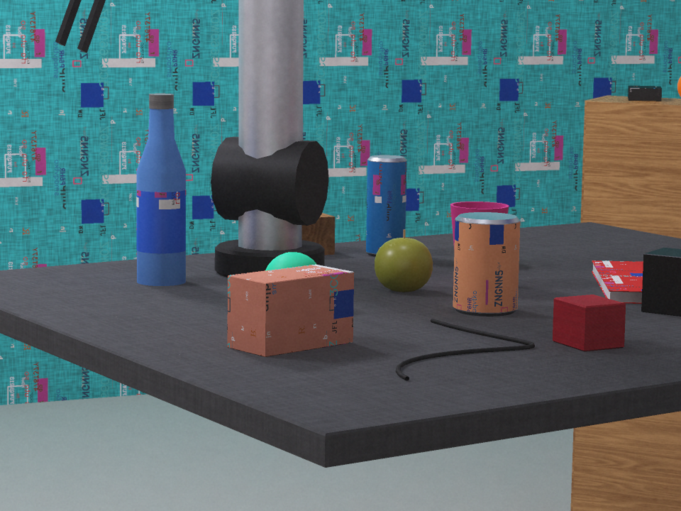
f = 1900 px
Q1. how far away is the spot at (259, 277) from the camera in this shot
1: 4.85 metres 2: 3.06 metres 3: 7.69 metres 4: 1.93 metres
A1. 4

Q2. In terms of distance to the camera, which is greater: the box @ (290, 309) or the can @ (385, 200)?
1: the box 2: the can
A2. 2

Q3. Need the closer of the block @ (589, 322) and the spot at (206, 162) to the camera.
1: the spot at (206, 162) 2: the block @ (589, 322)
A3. 2

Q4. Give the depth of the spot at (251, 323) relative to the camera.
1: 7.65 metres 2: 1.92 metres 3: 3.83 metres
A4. 2

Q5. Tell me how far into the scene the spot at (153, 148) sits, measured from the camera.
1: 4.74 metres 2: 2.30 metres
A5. 2

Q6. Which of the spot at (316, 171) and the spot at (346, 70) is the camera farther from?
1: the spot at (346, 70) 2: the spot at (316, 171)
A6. 1

